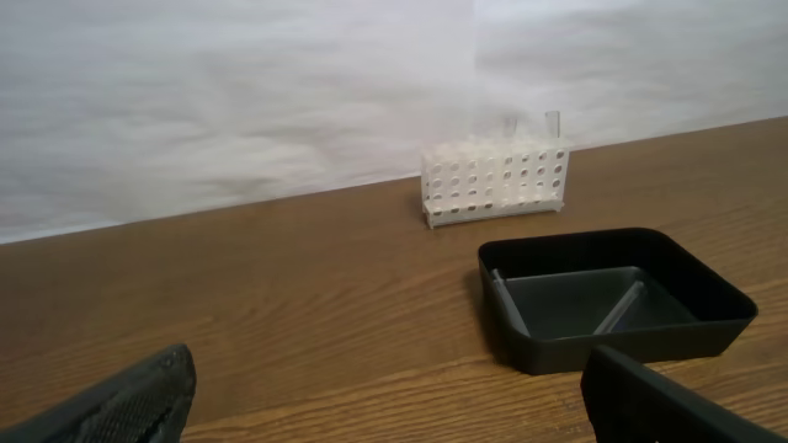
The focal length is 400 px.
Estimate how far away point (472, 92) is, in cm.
61.9
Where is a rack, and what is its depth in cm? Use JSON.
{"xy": [495, 186], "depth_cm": 49.6}
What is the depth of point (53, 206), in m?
0.56
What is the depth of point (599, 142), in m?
0.72
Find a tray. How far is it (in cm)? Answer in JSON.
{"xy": [690, 277], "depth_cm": 35.0}
